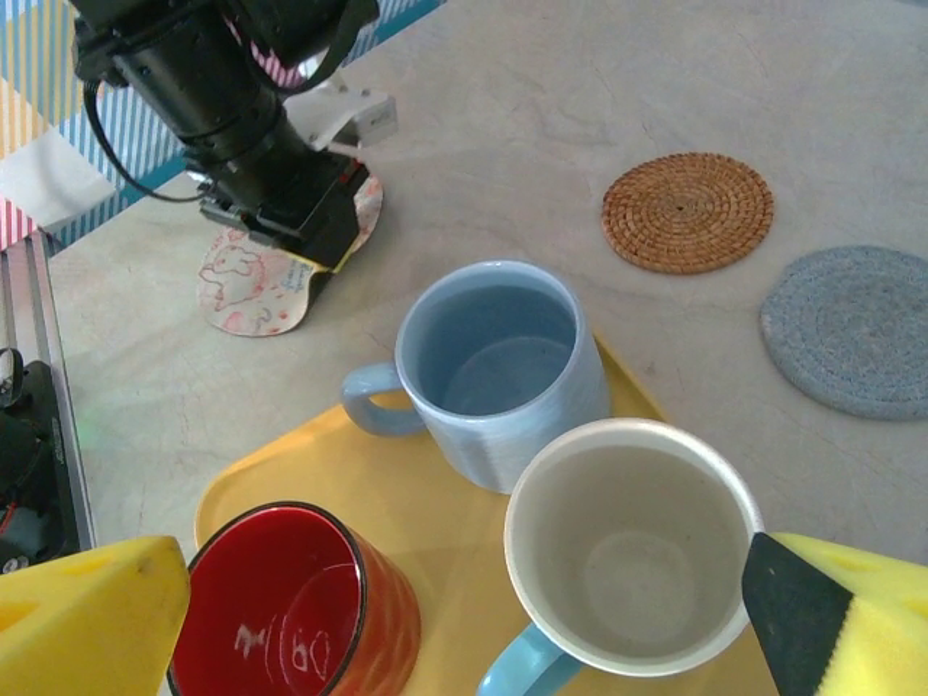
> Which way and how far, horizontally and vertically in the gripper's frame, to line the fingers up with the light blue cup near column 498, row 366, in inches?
0.9 inches right and 3.5 inches down.
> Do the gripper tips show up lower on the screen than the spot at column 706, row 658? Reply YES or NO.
NO.
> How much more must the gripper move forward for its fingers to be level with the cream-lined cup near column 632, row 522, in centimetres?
About 13.8 centimetres.
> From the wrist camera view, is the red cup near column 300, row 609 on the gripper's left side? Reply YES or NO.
YES.
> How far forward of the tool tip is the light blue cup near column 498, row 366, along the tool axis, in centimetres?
About 23.8 centimetres.
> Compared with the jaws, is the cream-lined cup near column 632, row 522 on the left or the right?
Right.
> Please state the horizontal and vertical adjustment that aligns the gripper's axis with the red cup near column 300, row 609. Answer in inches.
3.3 inches left and 7.2 inches down.
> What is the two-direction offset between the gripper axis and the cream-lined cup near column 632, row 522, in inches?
3.2 inches right and 4.7 inches down.
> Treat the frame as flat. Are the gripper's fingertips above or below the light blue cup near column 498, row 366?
Below.
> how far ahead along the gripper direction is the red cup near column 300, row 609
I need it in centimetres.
About 13.9 centimetres.
